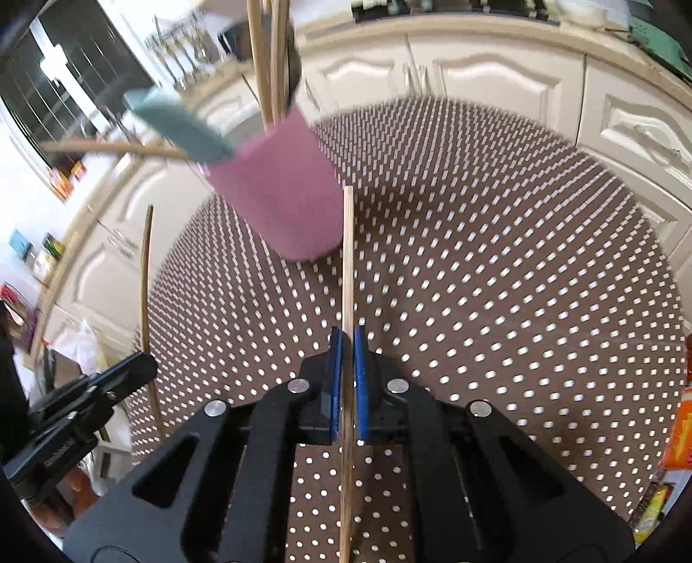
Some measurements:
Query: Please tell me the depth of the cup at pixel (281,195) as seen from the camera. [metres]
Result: That's 0.145 metres.
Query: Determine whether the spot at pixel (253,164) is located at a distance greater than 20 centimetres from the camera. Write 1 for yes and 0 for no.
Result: 0
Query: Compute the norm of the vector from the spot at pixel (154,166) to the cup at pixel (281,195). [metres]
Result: Just about 1.011 metres.
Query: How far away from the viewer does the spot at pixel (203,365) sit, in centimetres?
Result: Its depth is about 19.5 centimetres.
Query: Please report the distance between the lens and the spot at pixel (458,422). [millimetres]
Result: Depth: 66 millimetres.
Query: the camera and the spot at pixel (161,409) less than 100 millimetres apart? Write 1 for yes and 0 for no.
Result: 0
